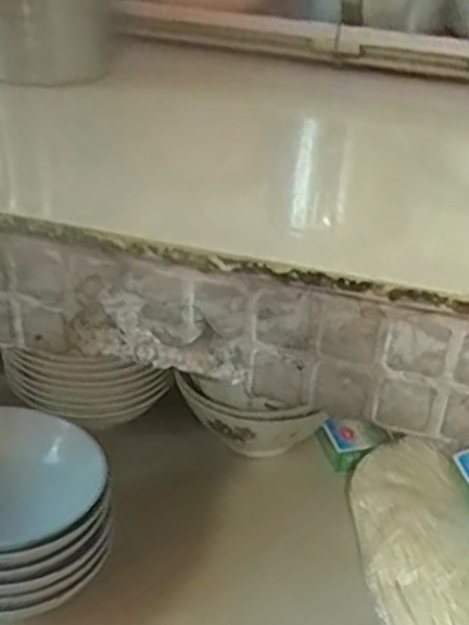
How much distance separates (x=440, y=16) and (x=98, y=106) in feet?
0.826

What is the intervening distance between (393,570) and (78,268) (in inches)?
16.02

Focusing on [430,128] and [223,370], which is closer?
[223,370]

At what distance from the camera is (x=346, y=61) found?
536 mm

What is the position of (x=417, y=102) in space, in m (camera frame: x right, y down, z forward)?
(0.126, -0.142, 0.557)

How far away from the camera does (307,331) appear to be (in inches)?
12.38

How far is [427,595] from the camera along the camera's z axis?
1.904ft

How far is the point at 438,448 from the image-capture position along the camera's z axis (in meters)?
0.714

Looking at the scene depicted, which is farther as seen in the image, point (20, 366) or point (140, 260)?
point (20, 366)

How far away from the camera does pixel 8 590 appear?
0.529 m

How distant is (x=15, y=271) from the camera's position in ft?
1.115

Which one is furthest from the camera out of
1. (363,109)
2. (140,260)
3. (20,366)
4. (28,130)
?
(20,366)

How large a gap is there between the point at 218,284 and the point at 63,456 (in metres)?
0.325

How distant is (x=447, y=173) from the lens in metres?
0.591

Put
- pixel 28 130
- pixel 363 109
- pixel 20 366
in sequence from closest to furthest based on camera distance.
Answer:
pixel 28 130 → pixel 363 109 → pixel 20 366

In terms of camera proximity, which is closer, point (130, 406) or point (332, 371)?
point (332, 371)

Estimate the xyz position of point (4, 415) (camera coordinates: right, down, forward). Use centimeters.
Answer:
(-18.0, 8.1, 60.8)

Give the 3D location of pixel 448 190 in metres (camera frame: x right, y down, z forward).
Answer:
(0.161, -0.090, 0.600)

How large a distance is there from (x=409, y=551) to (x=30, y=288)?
40.6 centimetres

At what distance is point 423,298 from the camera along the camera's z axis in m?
0.284

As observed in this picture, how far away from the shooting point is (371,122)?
1.900ft

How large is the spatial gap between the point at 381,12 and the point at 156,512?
0.499 meters

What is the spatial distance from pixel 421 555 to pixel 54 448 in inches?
11.89
